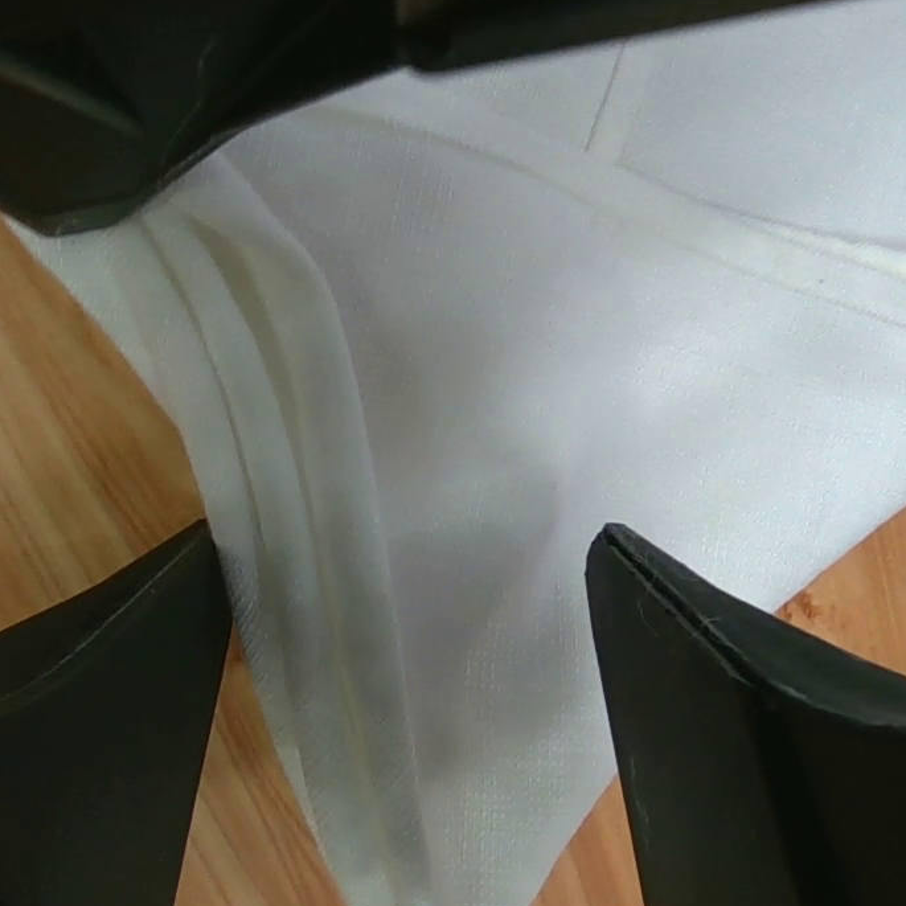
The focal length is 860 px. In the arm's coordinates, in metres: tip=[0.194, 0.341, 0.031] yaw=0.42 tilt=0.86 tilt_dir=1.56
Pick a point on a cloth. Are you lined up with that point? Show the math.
Cloth: pixel (660, 285)
Spot straight below the gripper: (381, 530)
Gap right in the picture ≈ 0.068 m
Gap up in the picture ≈ 0.047 m
Picture right, in the arm's axes = (cos(yaw), sin(yaw)) = (cos(0.42), sin(0.42)) = (0.913, 0.408)
Picture up, in the arm's axes = (-sin(yaw), cos(yaw)) = (-0.408, 0.913)
Move = gap right × picture right + gap up × picture up = 0.068 × (0.913, 0.408) + 0.047 × (-0.408, 0.913) = (0.043, 0.071) m
New position = tip + move = (0.194, 0.341) + (0.043, 0.071) = (0.237, 0.412) m
Distance to move = √(0.043² + 0.071²) = 0.083 m
Lined up (within 0.02 m)? 0.083 ≥ 0.02, so no
